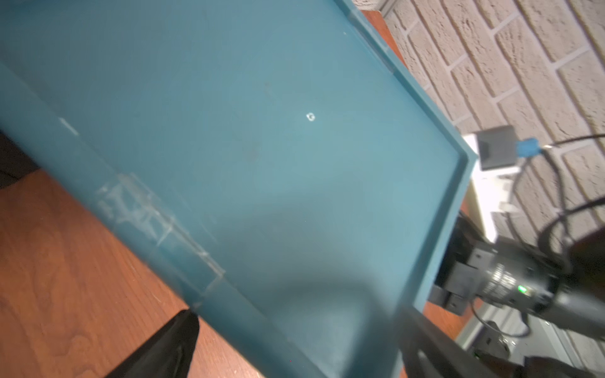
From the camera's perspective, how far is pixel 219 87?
0.098m

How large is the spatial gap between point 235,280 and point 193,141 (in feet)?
0.177

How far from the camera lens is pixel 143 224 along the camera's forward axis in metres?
0.066

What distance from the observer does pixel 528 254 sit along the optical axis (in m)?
0.193

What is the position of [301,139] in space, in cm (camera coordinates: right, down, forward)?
(0.1, -2.5, 11.1)

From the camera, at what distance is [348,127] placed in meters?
0.128

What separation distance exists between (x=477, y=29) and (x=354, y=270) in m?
0.602

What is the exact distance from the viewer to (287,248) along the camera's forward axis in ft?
0.300

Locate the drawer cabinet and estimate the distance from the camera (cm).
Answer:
(262, 131), 10.2 cm

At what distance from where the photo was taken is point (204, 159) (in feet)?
0.281

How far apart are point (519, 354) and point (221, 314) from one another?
22.74 inches

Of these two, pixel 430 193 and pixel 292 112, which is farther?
pixel 430 193

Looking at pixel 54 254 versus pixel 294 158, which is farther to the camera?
pixel 54 254

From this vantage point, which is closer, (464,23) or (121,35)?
(121,35)

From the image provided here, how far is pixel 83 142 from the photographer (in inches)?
2.59

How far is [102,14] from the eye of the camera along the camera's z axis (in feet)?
0.269

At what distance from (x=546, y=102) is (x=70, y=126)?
2.123 feet

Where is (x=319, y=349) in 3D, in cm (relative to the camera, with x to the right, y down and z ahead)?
(0.8, 6.0, 8.5)
